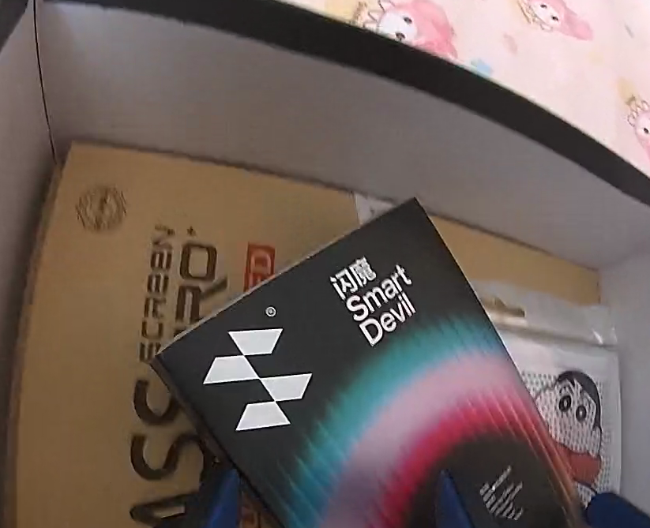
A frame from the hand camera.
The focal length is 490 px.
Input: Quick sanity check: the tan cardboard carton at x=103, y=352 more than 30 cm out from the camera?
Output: no
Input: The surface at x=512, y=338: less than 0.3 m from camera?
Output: yes
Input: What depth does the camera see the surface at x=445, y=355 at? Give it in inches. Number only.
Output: 5.3
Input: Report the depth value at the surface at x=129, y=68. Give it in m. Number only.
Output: 0.131
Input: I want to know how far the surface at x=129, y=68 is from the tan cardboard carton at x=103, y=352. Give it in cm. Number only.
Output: 8.5
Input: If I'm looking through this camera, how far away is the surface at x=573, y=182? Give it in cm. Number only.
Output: 17.6
